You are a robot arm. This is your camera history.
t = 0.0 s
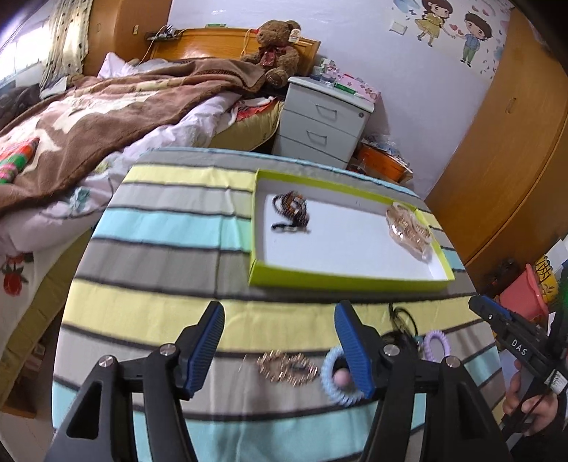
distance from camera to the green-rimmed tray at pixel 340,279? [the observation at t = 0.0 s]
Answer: Looks like 198 mm.
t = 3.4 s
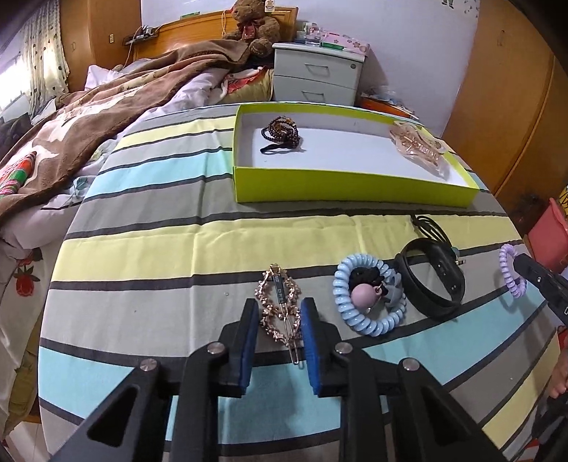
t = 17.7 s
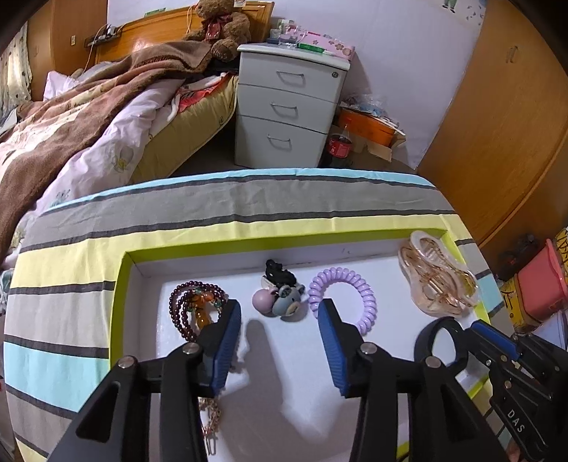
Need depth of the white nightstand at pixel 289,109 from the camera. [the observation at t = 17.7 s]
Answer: 772 mm from the camera.
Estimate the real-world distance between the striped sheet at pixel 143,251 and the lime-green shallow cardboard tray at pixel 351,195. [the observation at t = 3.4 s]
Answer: It comes to 171 mm.
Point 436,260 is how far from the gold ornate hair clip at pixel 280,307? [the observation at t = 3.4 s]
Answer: It comes to 129 mm.
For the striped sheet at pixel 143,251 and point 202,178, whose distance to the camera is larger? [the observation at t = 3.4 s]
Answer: Point 202,178 lies farther out.
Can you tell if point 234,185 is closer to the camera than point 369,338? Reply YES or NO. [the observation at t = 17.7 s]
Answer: NO
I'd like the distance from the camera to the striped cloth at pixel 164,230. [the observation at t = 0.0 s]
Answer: Depth: 217 mm.
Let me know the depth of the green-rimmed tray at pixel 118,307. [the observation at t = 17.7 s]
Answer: The depth is 97 mm.
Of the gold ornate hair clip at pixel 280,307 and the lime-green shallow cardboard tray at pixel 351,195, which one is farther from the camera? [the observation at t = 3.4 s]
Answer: I'd go with the lime-green shallow cardboard tray.
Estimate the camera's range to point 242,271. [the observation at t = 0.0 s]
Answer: Its depth is about 208 mm.
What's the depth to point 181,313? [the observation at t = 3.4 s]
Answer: Roughly 118 mm from the viewpoint.
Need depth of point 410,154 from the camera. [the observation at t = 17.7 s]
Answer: The depth is 1186 mm.
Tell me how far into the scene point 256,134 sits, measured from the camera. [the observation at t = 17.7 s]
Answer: 886 mm, roughly.
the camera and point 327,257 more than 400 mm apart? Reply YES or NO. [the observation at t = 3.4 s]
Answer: NO
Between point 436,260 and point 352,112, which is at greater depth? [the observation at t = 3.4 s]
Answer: Point 352,112 is farther.
